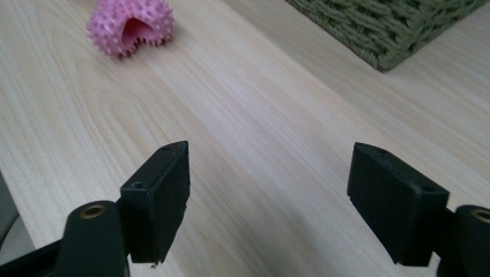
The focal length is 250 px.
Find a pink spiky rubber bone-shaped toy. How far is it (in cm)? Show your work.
Pixel: (128, 22)
Endpoints: (87, 28), (172, 28)
Apparent size = 172 - 87 = 85 px
Real size ~ 5.5 cm
Distance = focal length * real size / apparent size = 250 * 5.5 / 85 = 16.2 cm
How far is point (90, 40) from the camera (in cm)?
19.2
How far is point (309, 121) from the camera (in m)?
0.160
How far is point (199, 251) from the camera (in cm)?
12.6
